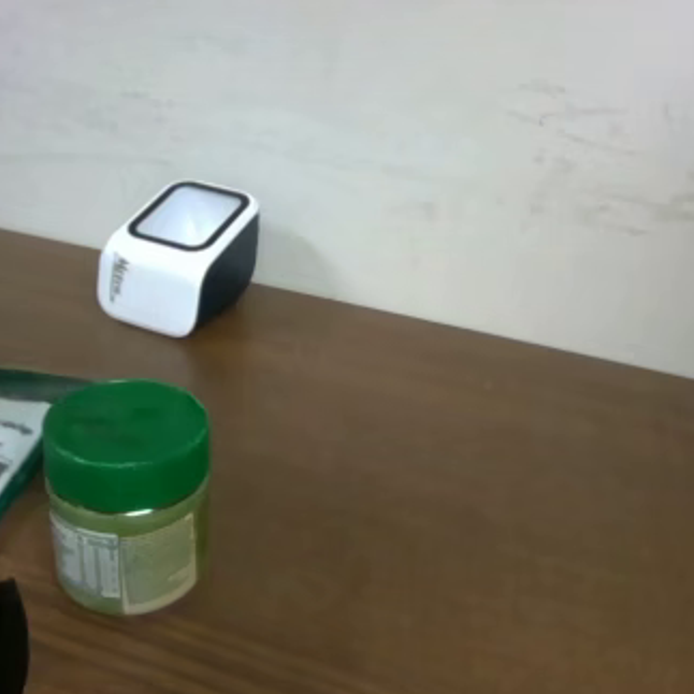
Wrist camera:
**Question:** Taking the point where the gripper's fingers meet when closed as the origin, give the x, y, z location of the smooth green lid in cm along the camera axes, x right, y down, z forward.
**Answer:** [-9.0, -1.5, 18.5]

